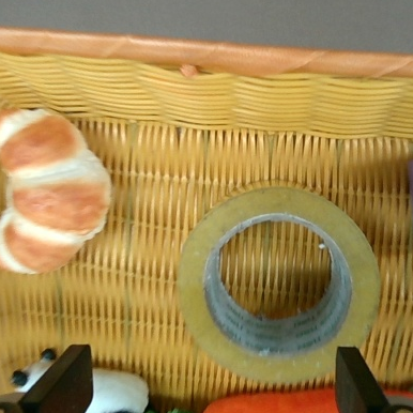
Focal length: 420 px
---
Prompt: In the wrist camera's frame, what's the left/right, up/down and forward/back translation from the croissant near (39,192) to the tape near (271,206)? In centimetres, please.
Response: 12.5 cm to the right, then 0.8 cm down, then 0.5 cm back

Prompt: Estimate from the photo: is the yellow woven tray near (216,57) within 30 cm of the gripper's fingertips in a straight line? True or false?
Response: True

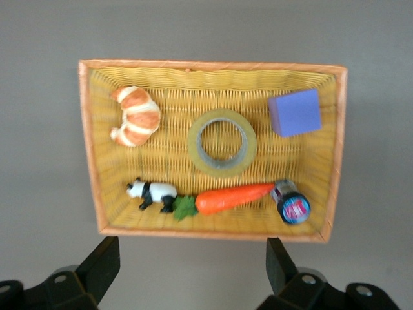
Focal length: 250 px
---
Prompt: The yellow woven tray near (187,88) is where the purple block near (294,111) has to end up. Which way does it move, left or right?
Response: Left

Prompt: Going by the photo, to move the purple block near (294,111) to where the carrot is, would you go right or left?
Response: Left

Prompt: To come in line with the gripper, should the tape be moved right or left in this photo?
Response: Left

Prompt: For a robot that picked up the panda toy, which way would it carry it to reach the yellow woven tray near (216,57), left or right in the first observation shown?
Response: Right

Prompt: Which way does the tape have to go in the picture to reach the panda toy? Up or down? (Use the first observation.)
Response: Down

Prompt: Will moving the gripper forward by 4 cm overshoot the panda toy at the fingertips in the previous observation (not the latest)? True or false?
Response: False

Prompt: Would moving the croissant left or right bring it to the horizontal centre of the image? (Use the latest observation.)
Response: Right

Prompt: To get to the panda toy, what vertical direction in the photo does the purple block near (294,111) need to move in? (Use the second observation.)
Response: Down

